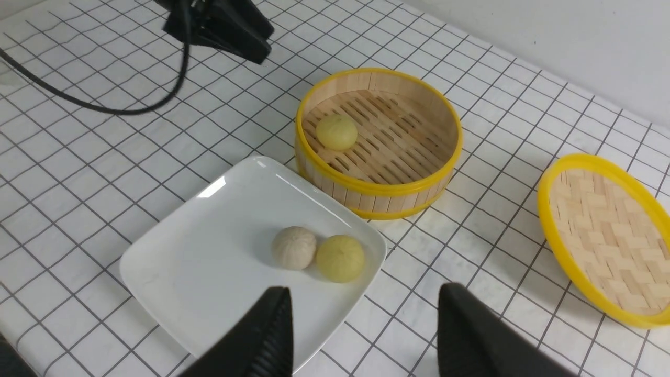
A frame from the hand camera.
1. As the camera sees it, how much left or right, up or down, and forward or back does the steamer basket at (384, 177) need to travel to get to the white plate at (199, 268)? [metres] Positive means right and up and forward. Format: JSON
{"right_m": -0.221, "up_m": -0.109, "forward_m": -0.071}
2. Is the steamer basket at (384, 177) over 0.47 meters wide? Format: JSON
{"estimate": false}
